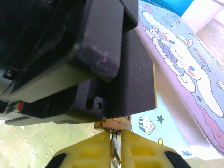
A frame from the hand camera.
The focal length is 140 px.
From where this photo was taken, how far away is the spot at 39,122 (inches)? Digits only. 2.6
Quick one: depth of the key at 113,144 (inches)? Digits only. 3.4
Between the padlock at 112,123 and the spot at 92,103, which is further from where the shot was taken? padlock at 112,123
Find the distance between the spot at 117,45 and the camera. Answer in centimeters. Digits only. 3.0
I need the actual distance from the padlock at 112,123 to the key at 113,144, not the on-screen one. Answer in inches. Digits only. 0.5
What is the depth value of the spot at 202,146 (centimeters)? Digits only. 9.1
